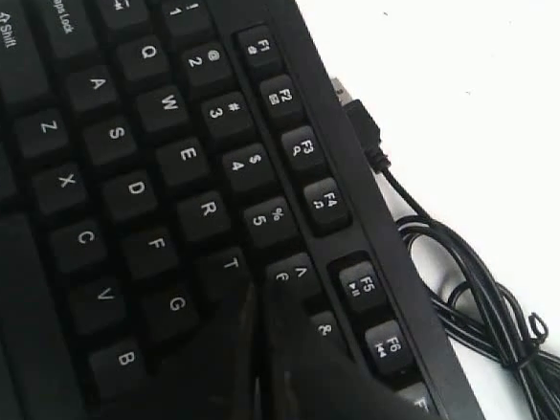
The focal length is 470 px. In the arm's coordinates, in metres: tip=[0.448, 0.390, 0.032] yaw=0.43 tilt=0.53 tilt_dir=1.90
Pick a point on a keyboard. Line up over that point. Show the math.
Keyboard: pixel (152, 151)
Where the gripper would land: (251, 331)
Offset right in the picture: about -0.033 m
Offset up in the picture: about 0.056 m
Picture right, in the arm's axes = (cos(yaw), sin(yaw)) = (cos(0.43), sin(0.43)) = (0.909, 0.417)
Picture up, in the arm's axes = (-sin(yaw), cos(yaw)) = (-0.417, 0.909)
Move = offset right * picture right + offset up * picture up = -0.033 * (0.909, 0.417) + 0.056 * (-0.417, 0.909) = (-0.053, 0.037) m
Goal = tip + move = (0.448, 0.390) + (-0.053, 0.037) = (0.395, 0.427) m
Distance to move = sqrt((-0.053)^2 + 0.037^2) = 0.065 m
Lined up already (within 0.02 m)? 0.065 >= 0.02, so no
